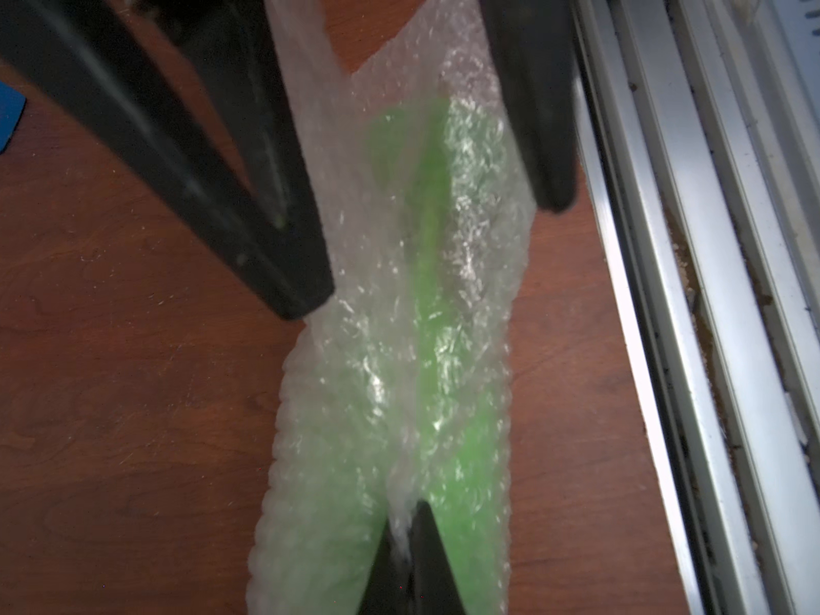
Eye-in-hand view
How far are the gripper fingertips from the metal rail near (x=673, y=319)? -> 158 mm
